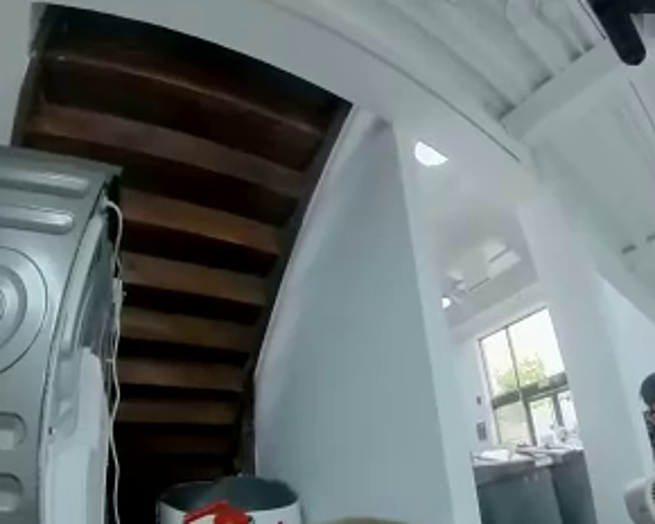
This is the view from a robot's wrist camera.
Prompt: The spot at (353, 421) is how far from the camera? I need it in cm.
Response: 110cm.

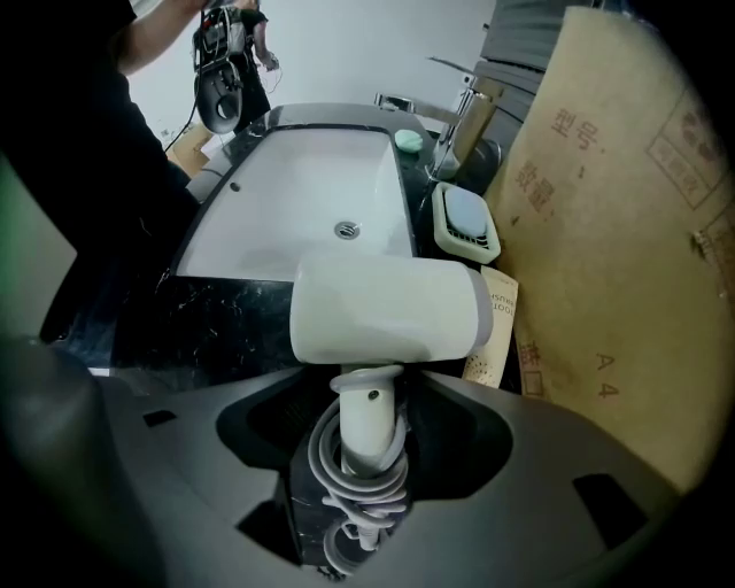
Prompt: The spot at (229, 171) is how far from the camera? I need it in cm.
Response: 22cm.

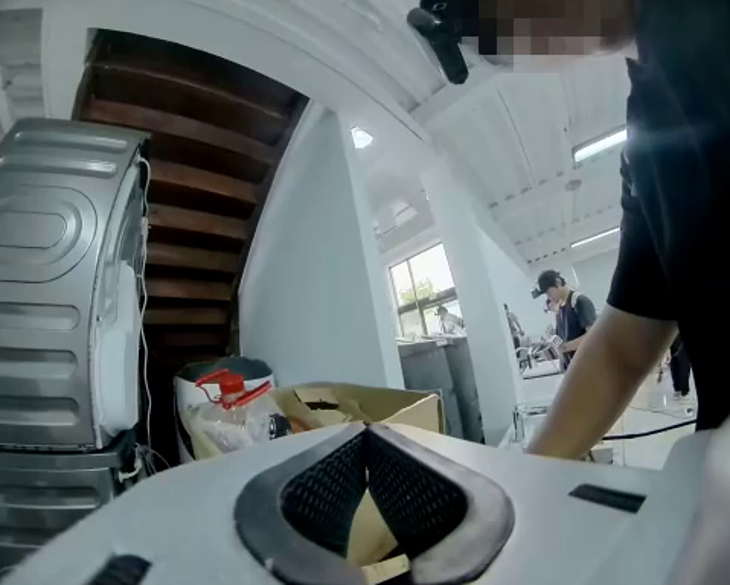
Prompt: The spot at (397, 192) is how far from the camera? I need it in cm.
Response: 304cm.

